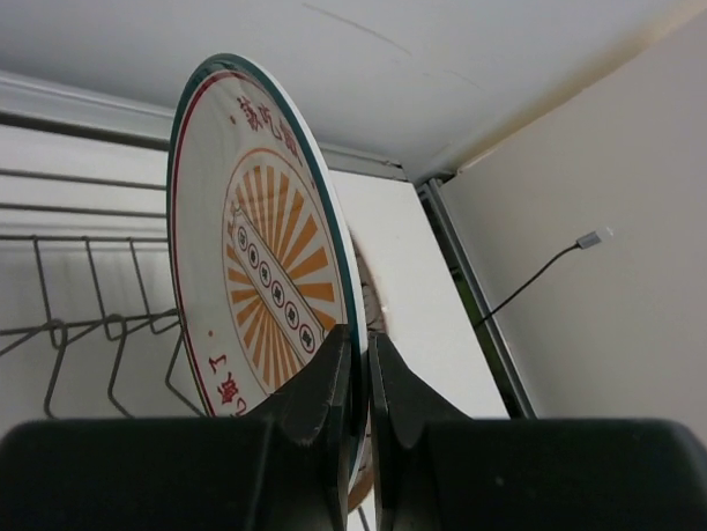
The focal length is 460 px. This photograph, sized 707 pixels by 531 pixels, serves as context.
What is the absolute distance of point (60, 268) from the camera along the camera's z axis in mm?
320

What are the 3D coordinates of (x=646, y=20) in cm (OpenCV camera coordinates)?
(45.3, -37.9, 68.9)

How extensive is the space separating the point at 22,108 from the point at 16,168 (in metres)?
0.058

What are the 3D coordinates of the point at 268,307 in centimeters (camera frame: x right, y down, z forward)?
(-4.0, 2.0, 21.7)

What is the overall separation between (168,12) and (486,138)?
2.101 feet

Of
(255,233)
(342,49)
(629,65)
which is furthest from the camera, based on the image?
(629,65)

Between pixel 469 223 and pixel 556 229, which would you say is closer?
pixel 556 229

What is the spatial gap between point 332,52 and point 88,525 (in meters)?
0.548

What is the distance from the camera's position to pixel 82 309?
0.318m

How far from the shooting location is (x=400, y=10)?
1.605 ft

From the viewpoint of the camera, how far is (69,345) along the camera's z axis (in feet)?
0.996

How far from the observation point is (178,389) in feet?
1.117

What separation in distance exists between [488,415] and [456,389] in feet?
0.227

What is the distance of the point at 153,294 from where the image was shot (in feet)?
1.175

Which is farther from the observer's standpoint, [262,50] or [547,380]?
[547,380]

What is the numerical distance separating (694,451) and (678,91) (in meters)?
0.845

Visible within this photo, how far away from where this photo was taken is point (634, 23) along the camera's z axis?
0.685 metres

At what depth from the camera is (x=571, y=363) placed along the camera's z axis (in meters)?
0.799

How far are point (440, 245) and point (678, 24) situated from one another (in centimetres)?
53.1

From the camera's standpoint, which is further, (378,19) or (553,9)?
(553,9)

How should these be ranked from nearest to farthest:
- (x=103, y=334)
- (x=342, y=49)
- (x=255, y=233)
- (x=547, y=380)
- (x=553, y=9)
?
(x=255, y=233) < (x=103, y=334) < (x=342, y=49) < (x=553, y=9) < (x=547, y=380)

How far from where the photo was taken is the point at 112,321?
32.5 cm

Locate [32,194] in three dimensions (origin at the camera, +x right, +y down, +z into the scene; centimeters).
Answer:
(-23.0, -5.1, 33.0)
